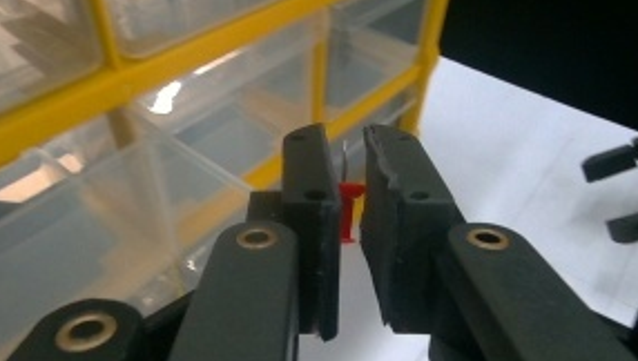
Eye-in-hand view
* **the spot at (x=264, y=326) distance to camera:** 6.0 centimeters
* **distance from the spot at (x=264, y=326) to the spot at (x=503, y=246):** 4.1 centimeters
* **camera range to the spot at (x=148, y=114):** 19.3 centimeters
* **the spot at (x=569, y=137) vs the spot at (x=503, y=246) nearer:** the spot at (x=503, y=246)
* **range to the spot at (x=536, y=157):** 50.3 centimeters
